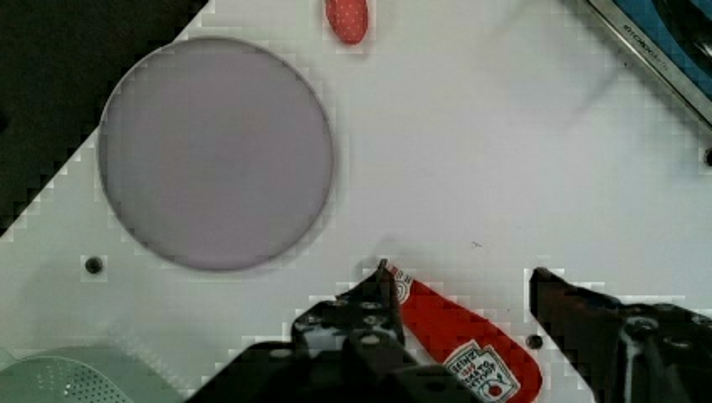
Question: Pixel 680,371 or pixel 165,219, farther from camera?
Answer: Pixel 165,219.

Question: the camera and pixel 625,351 more than 17 centimetres apart?
Answer: No.

Question: How far into the scene is pixel 649,378, counting from the camera? Roughly is fine. Spell it out.
Answer: Eleven centimetres.

